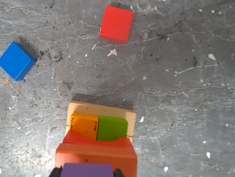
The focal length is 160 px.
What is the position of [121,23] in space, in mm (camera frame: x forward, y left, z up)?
(167, -2, 64)

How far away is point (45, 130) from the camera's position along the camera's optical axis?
17.7cm

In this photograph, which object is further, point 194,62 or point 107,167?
point 194,62

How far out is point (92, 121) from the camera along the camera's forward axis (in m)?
0.155

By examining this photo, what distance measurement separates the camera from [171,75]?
194 millimetres

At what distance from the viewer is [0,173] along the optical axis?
0.172 meters

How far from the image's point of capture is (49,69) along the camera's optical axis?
174 mm

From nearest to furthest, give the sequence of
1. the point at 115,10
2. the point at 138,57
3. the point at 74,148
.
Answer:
the point at 74,148
the point at 115,10
the point at 138,57

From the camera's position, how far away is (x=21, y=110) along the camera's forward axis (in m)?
0.171

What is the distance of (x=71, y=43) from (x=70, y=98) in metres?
0.060

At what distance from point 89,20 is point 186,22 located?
0.110m

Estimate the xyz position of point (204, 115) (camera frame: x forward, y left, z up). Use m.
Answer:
(0.202, -0.096, -0.029)

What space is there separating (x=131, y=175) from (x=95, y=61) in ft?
0.375

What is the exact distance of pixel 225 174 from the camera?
209 mm

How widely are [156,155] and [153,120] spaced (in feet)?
0.128

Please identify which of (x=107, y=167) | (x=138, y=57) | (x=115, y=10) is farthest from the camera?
(x=138, y=57)

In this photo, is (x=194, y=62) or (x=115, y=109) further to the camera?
(x=194, y=62)

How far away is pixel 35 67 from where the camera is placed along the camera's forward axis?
17.1 centimetres

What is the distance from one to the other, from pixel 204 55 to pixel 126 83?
9.2 cm

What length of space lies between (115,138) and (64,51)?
107 millimetres

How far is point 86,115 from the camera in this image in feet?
0.531

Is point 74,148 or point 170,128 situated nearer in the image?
point 74,148

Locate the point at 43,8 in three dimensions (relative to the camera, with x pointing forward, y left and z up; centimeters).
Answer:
(16.9, 8.8, 8.9)
